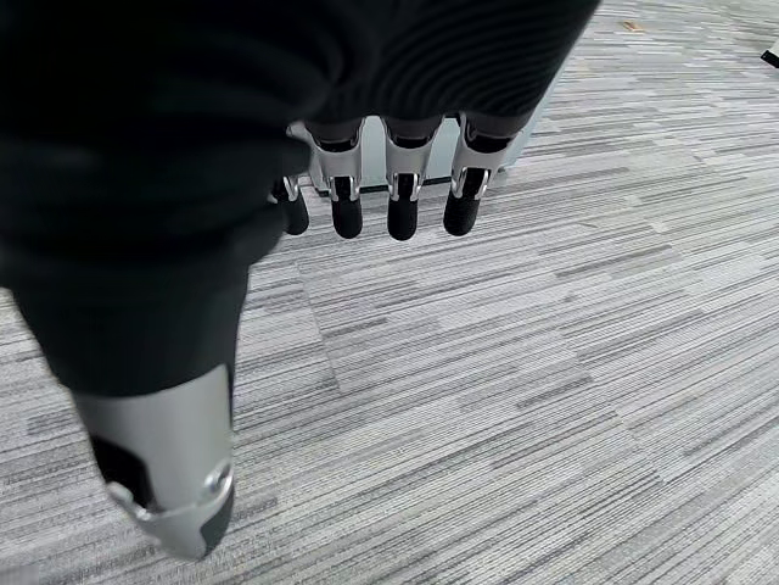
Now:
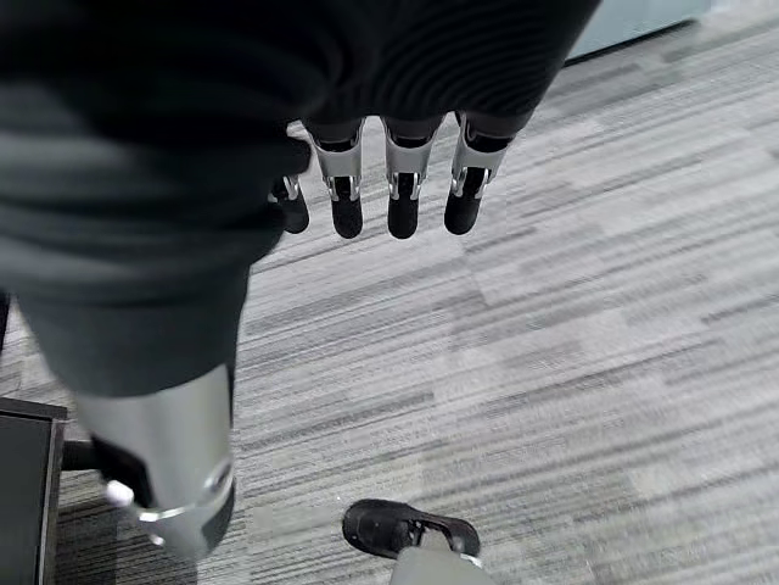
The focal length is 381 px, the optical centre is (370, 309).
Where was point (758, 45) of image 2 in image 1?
[547, 194]
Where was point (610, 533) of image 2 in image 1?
out of view
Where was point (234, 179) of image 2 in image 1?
on the gripper
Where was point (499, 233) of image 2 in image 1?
[355, 318]
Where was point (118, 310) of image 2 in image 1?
on the gripper
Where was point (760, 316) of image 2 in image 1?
[557, 404]
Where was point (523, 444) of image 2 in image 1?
[371, 542]
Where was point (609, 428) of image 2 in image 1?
[449, 516]
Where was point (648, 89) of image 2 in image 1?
hidden
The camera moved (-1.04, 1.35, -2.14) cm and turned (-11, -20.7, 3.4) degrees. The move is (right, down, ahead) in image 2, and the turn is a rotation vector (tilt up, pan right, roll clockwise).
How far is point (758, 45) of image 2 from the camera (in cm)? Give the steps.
In image 1: (547, 194)
Lens distortion: too large to triangulate
Depth by eye: about 73.0 cm
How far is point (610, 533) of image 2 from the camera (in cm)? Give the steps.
In image 1: out of view, so can't triangulate
Depth by eye: about 50.2 cm
